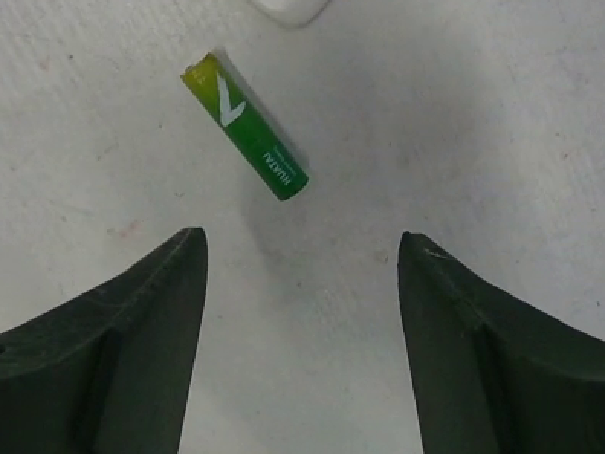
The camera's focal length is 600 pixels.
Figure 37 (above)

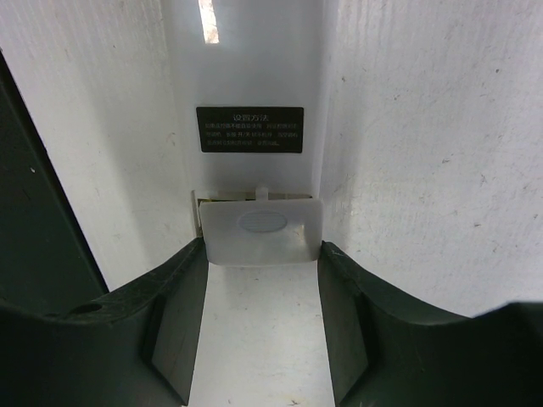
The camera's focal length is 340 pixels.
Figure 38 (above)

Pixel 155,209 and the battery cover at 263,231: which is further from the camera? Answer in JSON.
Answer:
{"answer": "pixel 155,209"}
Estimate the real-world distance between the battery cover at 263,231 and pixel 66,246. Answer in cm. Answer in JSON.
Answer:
{"answer_cm": 11.6}
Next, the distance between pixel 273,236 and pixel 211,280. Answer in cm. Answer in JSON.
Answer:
{"answer_cm": 6.8}
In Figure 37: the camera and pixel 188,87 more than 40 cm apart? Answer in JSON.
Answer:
{"answer": false}
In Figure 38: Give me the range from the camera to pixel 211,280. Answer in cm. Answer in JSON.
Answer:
{"answer_cm": 18.5}
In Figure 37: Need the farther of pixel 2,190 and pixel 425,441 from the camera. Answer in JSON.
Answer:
{"answer": "pixel 2,190"}
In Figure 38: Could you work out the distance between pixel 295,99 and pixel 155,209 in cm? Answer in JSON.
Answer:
{"answer_cm": 8.9}
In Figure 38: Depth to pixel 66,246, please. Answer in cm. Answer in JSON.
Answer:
{"answer_cm": 17.8}
